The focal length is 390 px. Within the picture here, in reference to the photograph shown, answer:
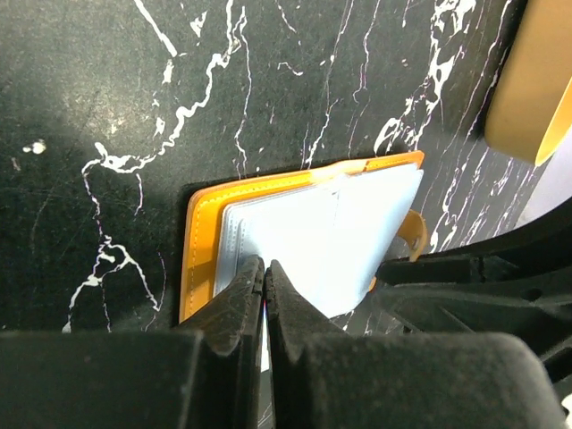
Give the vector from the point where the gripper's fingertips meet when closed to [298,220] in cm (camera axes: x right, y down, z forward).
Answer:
(1.4, -1.7, 1.8)

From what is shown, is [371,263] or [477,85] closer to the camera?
[371,263]

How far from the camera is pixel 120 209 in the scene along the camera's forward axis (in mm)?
111

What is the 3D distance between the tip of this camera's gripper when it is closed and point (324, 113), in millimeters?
66

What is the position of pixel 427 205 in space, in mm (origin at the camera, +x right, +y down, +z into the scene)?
(108, -7, 299)

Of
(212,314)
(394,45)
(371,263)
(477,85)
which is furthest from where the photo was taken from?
(477,85)

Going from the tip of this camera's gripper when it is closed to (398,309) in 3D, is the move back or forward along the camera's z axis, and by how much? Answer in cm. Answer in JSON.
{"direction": "forward", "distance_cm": 7.5}

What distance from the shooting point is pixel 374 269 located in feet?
0.816

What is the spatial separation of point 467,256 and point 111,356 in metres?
0.235

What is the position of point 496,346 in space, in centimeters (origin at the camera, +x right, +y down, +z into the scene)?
(1.8, 1.1, 3.4)

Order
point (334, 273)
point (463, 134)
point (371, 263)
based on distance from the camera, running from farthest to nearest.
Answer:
1. point (463, 134)
2. point (371, 263)
3. point (334, 273)

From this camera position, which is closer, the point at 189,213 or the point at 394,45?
the point at 189,213

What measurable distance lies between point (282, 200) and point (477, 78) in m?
0.183

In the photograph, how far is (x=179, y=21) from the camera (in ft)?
0.325

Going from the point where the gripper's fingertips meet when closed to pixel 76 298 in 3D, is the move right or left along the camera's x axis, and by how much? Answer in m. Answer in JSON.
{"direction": "left", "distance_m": 0.055}

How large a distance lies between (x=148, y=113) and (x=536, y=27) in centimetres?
25.9

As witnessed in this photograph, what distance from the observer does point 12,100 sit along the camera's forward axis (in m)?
0.080

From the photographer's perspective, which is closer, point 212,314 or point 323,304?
point 212,314

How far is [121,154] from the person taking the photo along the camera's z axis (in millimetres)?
104

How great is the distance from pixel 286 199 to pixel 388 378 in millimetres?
126

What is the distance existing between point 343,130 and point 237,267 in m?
0.077

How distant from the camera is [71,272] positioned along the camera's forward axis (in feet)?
0.356

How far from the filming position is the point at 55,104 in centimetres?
8.7

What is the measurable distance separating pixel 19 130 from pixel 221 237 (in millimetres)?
72

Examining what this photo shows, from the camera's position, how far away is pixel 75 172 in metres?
0.097

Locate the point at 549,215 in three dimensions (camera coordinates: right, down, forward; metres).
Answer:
(0.147, 0.001, 0.220)

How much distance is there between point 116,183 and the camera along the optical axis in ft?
0.350
